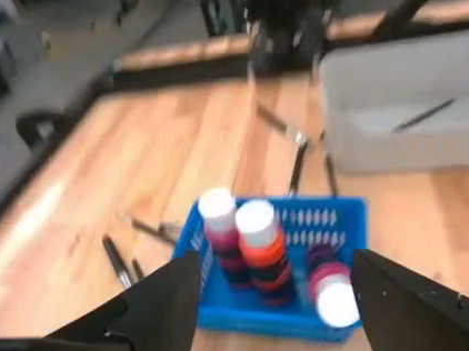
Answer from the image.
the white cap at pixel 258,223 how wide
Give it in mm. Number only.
26
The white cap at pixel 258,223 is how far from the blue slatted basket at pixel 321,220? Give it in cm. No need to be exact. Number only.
10
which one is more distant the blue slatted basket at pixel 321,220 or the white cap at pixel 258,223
blue slatted basket
